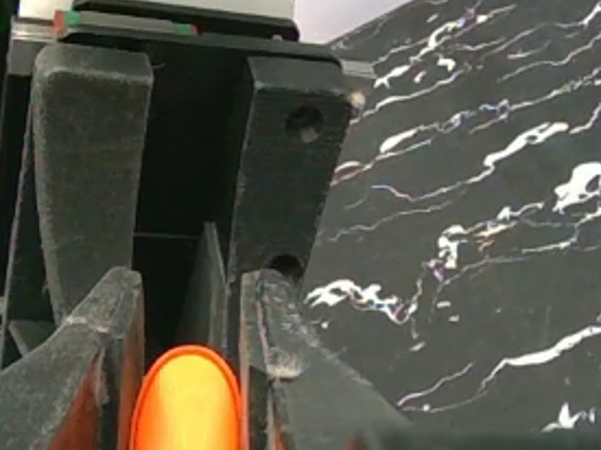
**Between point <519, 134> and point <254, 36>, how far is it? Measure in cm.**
39.2 cm

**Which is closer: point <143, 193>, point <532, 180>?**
Point <143, 193>

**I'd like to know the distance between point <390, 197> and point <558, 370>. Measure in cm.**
16.5 cm

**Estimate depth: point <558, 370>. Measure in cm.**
44.6 cm

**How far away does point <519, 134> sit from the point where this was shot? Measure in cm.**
57.0 cm

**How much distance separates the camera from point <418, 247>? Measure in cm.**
53.4 cm

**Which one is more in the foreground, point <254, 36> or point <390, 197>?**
Point <254, 36>

